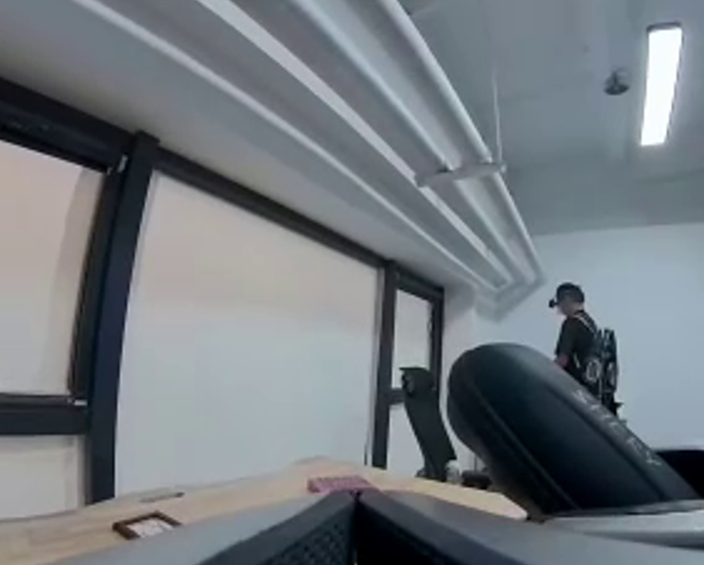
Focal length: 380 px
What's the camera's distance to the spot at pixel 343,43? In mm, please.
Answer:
1070mm
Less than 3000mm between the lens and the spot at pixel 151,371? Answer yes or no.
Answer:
Yes
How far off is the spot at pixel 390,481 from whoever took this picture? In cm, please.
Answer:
110.0cm
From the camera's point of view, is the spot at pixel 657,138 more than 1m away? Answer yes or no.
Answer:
Yes
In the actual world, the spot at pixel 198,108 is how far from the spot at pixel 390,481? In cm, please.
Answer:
130.4cm
